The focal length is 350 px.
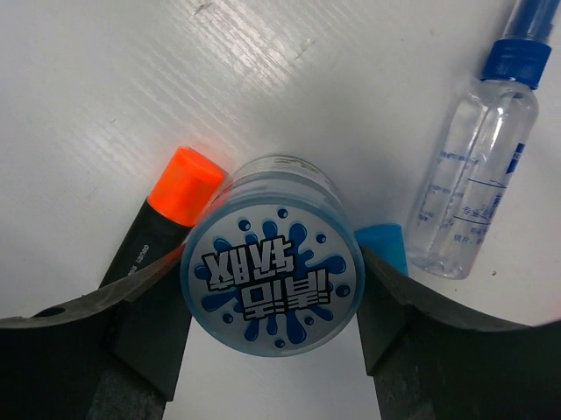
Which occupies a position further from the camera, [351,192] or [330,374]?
[330,374]

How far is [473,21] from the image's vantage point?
0.155 m

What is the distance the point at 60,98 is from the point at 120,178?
47 mm

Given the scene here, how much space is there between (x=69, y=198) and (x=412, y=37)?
0.191m

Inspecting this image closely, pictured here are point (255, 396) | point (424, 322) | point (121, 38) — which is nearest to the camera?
point (424, 322)

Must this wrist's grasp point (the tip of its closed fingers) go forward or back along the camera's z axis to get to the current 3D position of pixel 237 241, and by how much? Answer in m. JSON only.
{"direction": "back", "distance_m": 0.042}

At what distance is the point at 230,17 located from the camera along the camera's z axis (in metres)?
0.156

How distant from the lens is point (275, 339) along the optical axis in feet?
0.382

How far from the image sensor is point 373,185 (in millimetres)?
179

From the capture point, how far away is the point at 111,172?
0.586ft

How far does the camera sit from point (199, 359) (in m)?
0.214

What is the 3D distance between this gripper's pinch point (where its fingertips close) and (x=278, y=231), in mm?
45

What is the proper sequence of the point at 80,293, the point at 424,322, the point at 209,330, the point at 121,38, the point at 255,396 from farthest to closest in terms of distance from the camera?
the point at 255,396
the point at 80,293
the point at 121,38
the point at 209,330
the point at 424,322

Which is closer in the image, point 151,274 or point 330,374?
point 151,274

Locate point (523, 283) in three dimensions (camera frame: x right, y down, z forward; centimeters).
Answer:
(13.5, 4.3, 19.5)

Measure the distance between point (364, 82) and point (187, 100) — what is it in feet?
0.282

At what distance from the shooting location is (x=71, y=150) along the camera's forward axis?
0.576ft

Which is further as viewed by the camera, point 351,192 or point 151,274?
point 351,192

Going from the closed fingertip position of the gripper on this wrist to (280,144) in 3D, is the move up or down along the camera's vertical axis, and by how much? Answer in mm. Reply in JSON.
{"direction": "up", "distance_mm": 51}

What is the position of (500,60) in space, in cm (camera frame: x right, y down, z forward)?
(9.0, -6.2, 14.4)

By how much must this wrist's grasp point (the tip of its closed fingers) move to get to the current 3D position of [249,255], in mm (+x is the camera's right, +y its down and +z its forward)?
(-6, -4, -41)

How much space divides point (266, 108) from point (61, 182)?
0.380 ft

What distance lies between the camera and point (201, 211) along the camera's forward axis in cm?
17.4

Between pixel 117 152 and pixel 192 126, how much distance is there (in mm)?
42

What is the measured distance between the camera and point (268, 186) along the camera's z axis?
0.111 m

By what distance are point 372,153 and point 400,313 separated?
4.26 inches

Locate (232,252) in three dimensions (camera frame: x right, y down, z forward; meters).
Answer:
(-0.017, 0.014, 0.108)
